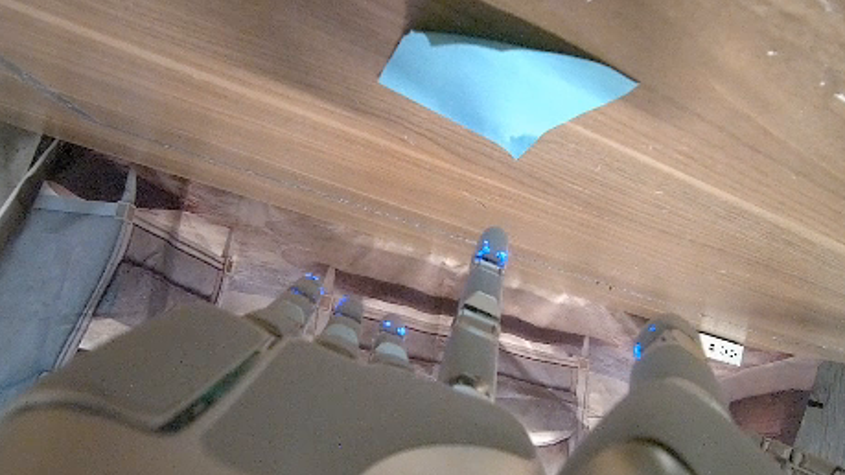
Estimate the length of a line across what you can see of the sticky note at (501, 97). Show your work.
Real size: about 8.4 cm
Edges: (382, 74), (582, 113)
Size in the image = sqrt((582 - 382)^2 + (113 - 74)^2) = 204 px
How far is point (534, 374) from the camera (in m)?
0.863
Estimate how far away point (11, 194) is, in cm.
63.6
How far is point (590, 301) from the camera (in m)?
0.909
